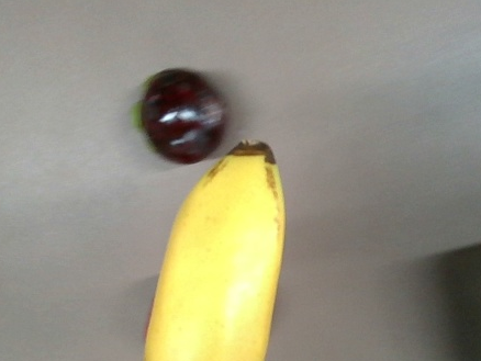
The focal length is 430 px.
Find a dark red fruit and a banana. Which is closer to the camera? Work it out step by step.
Dark red fruit: at (182, 111), depth ≈ 26.3 cm
Banana: at (207, 341), depth ≈ 12.1 cm
Depths: 12.1 < 26.3
Answer: banana
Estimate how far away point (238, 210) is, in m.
0.125
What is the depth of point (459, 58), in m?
0.293
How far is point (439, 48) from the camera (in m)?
0.292
